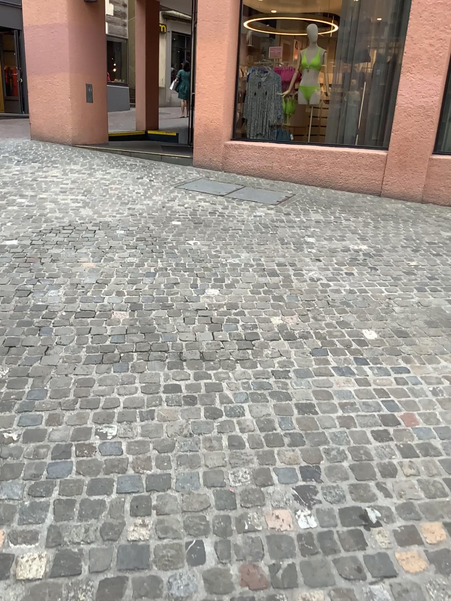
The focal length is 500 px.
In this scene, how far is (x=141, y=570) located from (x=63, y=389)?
1071 mm

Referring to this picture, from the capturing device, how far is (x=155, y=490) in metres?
1.88

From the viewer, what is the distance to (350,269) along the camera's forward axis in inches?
155

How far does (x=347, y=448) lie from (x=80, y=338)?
160cm

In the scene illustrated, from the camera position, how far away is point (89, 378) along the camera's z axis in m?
2.53

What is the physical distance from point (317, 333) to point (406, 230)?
2394mm

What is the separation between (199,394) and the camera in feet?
8.05

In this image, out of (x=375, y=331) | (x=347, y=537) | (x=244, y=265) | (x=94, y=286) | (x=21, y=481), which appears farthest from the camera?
(x=244, y=265)

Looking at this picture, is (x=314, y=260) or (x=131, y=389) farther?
(x=314, y=260)

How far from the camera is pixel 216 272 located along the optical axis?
12.6 feet

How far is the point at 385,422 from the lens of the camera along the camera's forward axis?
2297 millimetres

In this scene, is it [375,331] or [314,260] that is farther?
[314,260]

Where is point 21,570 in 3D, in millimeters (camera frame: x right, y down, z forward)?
(-641, 872, 1574)

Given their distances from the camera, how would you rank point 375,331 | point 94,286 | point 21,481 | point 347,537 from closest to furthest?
point 347,537, point 21,481, point 375,331, point 94,286

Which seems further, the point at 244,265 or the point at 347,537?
the point at 244,265

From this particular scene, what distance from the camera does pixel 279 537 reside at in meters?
1.72

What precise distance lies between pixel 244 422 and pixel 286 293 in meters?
1.44

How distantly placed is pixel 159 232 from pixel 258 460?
2.94 m

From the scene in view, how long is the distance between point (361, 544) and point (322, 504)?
0.64 feet

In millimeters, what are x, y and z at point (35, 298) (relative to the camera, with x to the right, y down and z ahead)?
(-1250, 28, 3299)

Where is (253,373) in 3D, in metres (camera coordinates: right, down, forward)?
(0.15, 0.42, 2.64)

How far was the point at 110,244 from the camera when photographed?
427 cm

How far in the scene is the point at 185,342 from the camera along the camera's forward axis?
2.90 metres
